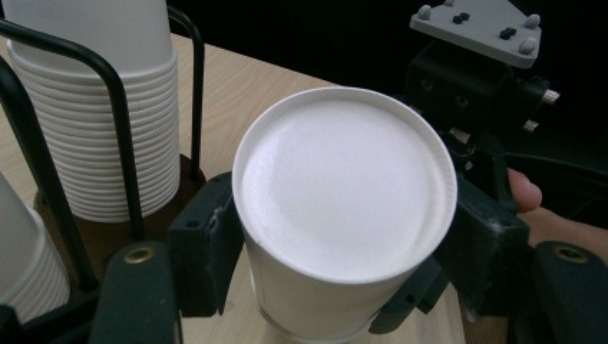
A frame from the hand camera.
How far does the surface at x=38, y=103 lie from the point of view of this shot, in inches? 5.8 in.
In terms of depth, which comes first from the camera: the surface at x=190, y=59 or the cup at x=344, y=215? The cup at x=344, y=215.
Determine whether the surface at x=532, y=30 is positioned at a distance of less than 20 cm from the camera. Yes.
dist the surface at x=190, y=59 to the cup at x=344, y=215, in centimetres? 45.2 cm.
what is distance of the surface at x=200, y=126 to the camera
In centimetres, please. 21.9 cm.
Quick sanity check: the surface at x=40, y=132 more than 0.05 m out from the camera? Yes.
